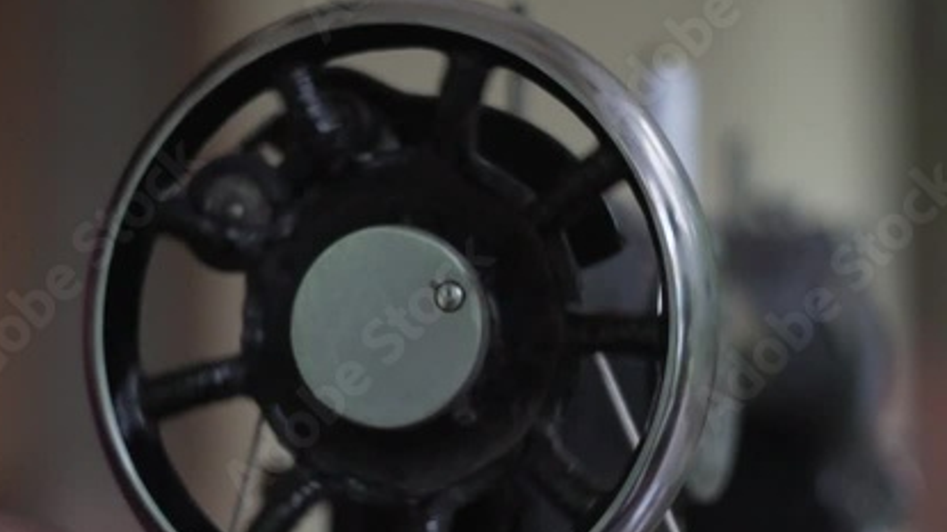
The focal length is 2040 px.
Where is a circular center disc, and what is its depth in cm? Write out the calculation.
Location: (389, 327)
Endpoints: (357, 421), (421, 231)
Span in pixels = sqrt((421 - 357)**2 + (421 - 231)**2) = 200 px
True span ~ 4.4 cm
Distance = focal length * true span / span in pixels = 2040 * 4.4 / 200 = 44.9 cm
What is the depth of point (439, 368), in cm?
44.6
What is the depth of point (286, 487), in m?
0.463
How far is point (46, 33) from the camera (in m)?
0.500
